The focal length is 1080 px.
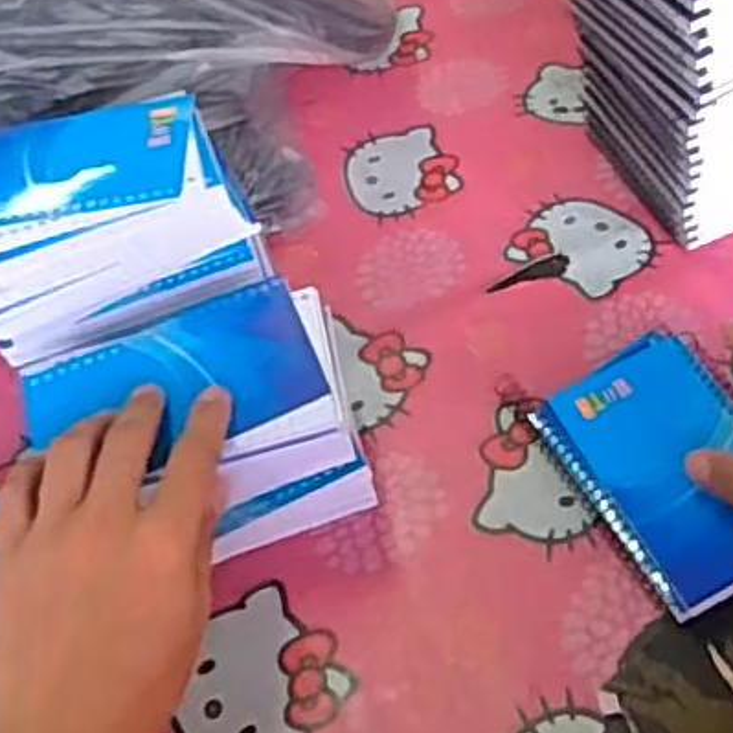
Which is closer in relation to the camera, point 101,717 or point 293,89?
point 101,717

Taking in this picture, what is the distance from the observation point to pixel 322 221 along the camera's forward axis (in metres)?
0.712

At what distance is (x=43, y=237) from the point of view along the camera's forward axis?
53.3 centimetres

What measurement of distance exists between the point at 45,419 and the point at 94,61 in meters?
0.218

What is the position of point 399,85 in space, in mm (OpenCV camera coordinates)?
(24, -212, 793)

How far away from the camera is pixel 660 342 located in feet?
1.919

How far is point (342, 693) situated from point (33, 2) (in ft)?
1.355

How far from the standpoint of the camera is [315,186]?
72.5 cm

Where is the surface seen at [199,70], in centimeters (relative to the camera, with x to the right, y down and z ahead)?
(-10.3, -18.3, 66.2)

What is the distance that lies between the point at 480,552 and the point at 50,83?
35.2cm

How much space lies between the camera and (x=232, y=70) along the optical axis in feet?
2.264

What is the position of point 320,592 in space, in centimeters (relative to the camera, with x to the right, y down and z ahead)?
(-2.0, 10.7, 56.3)

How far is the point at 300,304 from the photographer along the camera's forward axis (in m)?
0.553

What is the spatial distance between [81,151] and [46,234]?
57 mm

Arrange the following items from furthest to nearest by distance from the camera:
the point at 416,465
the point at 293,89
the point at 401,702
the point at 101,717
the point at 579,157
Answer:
the point at 293,89 > the point at 579,157 > the point at 416,465 > the point at 401,702 > the point at 101,717

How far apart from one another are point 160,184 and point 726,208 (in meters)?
0.324

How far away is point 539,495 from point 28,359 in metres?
0.269

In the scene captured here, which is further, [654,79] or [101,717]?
[654,79]

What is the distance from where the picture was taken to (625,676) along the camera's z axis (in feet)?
1.656

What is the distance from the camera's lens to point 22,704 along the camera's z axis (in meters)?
0.434

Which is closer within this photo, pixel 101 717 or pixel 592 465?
pixel 101 717

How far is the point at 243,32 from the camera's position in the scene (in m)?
0.685

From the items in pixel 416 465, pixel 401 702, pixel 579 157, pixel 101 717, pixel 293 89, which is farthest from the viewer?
pixel 293 89
